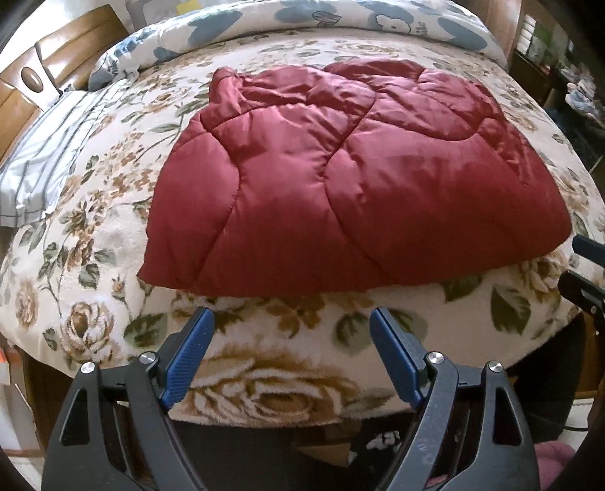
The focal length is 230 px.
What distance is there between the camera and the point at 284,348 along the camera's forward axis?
7.38 inches

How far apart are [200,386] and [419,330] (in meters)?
0.210

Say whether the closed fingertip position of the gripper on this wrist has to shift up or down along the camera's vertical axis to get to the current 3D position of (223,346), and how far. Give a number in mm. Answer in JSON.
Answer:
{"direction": "down", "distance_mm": 54}

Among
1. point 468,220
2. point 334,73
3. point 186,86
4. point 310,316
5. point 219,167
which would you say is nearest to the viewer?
point 468,220

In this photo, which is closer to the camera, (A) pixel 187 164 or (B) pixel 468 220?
(B) pixel 468 220

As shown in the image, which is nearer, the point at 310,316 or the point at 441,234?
the point at 441,234

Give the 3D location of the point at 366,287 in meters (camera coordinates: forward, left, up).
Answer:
(0.163, -0.055, -0.029)

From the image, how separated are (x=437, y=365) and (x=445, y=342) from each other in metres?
0.148

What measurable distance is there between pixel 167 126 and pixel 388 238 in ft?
1.488

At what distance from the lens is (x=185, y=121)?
1.223 feet

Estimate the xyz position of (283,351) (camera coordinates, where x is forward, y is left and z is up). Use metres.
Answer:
(0.187, 0.007, -0.089)

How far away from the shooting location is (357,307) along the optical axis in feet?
0.639

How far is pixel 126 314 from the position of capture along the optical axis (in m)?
0.213

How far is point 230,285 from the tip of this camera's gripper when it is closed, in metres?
0.052

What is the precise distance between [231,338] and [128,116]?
62.7cm

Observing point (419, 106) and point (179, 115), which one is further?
point (179, 115)

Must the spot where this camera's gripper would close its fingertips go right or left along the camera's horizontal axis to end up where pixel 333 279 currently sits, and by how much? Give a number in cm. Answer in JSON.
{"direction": "right", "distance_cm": 2.9}

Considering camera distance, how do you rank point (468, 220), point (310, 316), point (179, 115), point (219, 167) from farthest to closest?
point (179, 115), point (310, 316), point (219, 167), point (468, 220)

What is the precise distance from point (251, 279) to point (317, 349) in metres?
0.088

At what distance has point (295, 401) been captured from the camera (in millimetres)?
180

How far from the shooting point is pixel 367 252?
142mm

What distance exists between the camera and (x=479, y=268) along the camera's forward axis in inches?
6.15

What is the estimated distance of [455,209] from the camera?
5.17 inches

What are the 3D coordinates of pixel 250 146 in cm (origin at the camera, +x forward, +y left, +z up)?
(16.9, 3.2, 7.9)

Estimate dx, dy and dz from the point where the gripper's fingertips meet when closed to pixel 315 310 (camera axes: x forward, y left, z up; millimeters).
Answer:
(67, -22, -20)

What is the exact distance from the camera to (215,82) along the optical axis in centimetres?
23.5

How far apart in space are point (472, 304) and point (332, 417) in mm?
176
